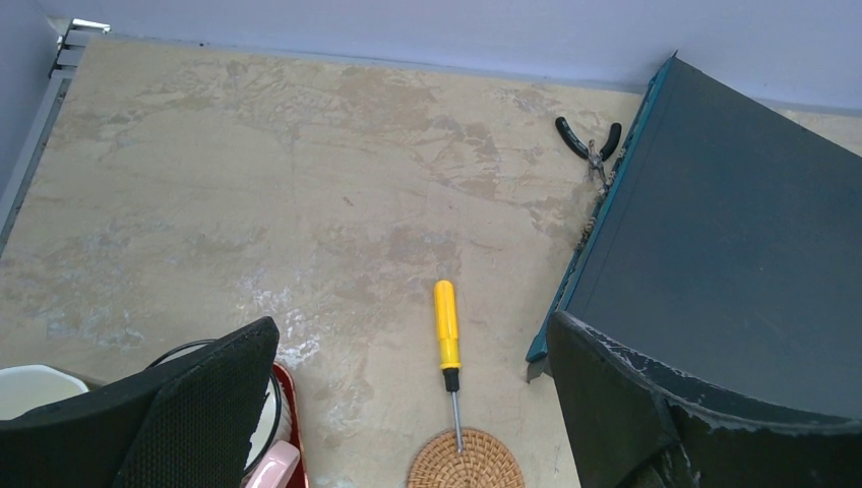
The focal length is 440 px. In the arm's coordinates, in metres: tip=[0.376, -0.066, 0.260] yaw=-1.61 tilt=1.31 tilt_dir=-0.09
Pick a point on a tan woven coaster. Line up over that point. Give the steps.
Tan woven coaster: at (483, 468)
Where the gripper would land: (377, 409)
Offset right in the picture: about 0.089 m
Offset up in the picture: about -0.044 m
Picture right, in the arm's axes = (cos(yaw), sin(yaw)) = (cos(-1.61), sin(-1.61)) = (-0.039, -0.999)
Picture up, in the arm's axes = (-sin(yaw), cos(yaw)) = (0.999, -0.039)
Move = offset right * picture right + offset up * picture up = 0.089 * (-0.039, -0.999) + (-0.044) * (0.999, -0.039) = (-0.047, -0.087) m
New position = tip + move = (0.376, -0.066) + (-0.047, -0.087) = (0.329, -0.153) m
Distance to move = sqrt((-0.047)^2 + (-0.087)^2) = 0.099 m
Already lined up (within 0.02 m)? 0.099 >= 0.02, so no
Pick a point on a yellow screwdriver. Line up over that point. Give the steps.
Yellow screwdriver: at (444, 290)
Where the gripper would land: (377, 409)
Offset right in the picture: about 0.054 m
Offset up in the picture: about 0.103 m
Picture right, in the arm's axes = (cos(yaw), sin(yaw)) = (cos(-1.61), sin(-1.61)) = (-0.039, -0.999)
Picture up, in the arm's axes = (-sin(yaw), cos(yaw)) = (0.999, -0.039)
Move = offset right * picture right + offset up * picture up = 0.054 * (-0.039, -0.999) + 0.103 * (0.999, -0.039) = (0.101, -0.058) m
New position = tip + move = (0.376, -0.066) + (0.101, -0.058) = (0.477, -0.124) m
Distance to move = sqrt(0.101^2 + (-0.058)^2) = 0.116 m
Already lined up (within 0.02 m)? 0.116 >= 0.02, so no
